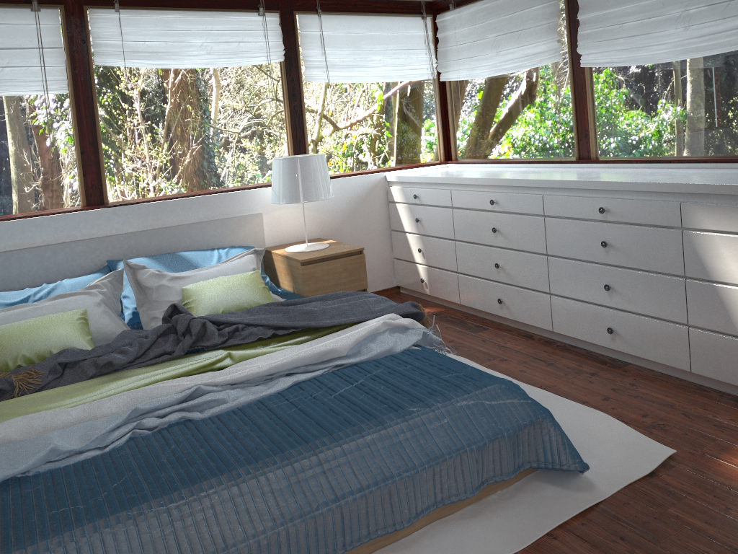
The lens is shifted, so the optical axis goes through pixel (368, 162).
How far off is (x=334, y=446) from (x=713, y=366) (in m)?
1.71

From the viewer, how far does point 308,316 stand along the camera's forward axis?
2753mm

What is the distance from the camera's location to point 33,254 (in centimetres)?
344

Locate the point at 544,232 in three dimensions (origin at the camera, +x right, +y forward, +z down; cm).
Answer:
(94, 336, 37)

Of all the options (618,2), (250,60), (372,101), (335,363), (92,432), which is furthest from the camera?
(372,101)

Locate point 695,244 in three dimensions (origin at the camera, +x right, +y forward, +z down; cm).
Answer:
(137, 264, 34)

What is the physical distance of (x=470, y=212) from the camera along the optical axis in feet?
12.7

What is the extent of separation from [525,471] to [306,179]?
2.13 meters

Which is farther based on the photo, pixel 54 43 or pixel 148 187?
pixel 148 187

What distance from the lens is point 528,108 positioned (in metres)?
4.34

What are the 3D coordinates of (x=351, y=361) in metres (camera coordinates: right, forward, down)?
(-0.07, 2.47, 0.78)

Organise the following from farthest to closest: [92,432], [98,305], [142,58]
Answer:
[142,58]
[98,305]
[92,432]

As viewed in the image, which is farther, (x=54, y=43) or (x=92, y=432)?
(x=54, y=43)

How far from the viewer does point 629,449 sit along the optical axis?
7.30 feet

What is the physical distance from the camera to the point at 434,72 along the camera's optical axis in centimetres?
502

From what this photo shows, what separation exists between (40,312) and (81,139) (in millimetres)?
1141

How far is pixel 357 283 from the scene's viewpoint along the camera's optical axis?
3803 mm

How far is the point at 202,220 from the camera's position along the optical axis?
396cm

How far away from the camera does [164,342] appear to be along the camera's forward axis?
2.61 meters

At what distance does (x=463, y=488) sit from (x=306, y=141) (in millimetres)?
2882

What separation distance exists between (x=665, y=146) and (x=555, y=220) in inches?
31.6

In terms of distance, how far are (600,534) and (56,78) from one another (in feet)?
11.3

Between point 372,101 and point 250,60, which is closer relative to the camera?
point 250,60
